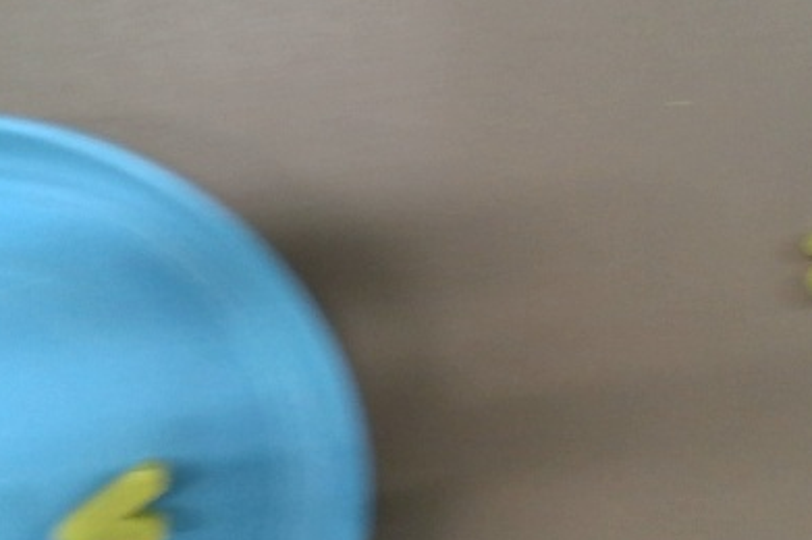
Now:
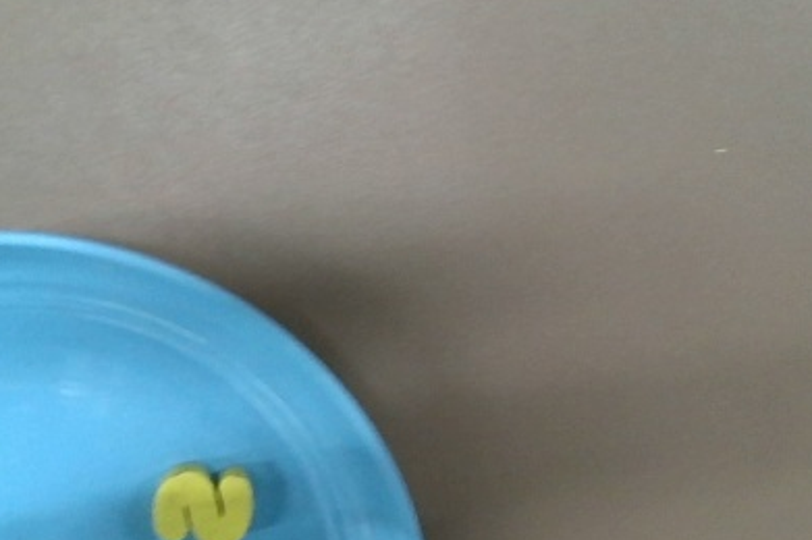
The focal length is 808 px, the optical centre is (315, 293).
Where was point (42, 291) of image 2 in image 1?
[21, 182]
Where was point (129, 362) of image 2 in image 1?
[100, 258]
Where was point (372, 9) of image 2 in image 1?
out of view
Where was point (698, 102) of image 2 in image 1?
[662, 57]
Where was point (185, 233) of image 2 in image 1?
[163, 139]
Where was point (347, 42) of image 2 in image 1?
out of view
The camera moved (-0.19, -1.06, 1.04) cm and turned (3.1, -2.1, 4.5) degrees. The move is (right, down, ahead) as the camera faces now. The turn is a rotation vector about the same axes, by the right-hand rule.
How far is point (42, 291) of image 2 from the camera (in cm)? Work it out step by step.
In image 1: (21, 182)
Lens distortion: small
Without the rotation = (21, 182) rotated by (-3.1, 2.1, -4.5) degrees = (50, 249)
Disparity in y = 249 - 291 = -42 px
Pixels from centre = 249 - 293 = -44 px
Depth = (focal length * move down - pixels from centre * move ahead) / disparity = (808 * (-1.06) - (-44) * 1.04) / (-42) = (-856.48 - (-45.76)) / (-42) = -810.72 / (-42) = 19.3 cm
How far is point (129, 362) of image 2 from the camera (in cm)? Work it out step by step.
In image 1: (100, 258)
Lens distortion: small
Without the rotation = (100, 258) rotated by (-3.1, 2.1, -4.5) degrees = (131, 317)
Disparity in y = 317 - 362 = -45 px
Pixels from centre = 317 - 293 = 24 px
Depth = (focal length * move down - pixels from centre * move ahead) / disparity = (808 * (-1.06) - 24 * 1.04) / (-45) = (-856.48 - 24.96) / (-45) = -881.44 / (-45) = 19.6 cm
